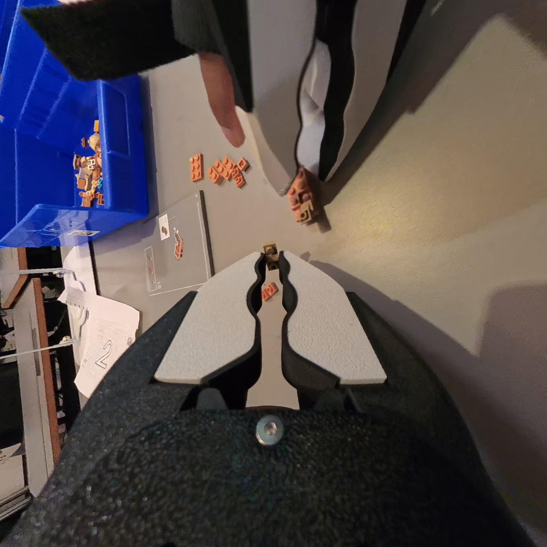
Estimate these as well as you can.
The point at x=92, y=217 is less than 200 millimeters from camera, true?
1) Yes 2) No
2) No
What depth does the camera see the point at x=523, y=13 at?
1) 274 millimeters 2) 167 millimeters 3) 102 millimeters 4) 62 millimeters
3) 102 millimeters
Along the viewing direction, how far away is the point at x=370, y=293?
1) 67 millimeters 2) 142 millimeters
2) 142 millimeters
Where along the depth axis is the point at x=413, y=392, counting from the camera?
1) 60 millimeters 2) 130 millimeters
1) 60 millimeters
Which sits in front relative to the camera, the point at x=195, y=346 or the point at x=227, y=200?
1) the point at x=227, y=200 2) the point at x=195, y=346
2) the point at x=195, y=346
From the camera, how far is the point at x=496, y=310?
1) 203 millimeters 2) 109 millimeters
2) 109 millimeters
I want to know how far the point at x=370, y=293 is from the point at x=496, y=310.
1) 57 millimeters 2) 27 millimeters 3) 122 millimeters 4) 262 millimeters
1) 57 millimeters
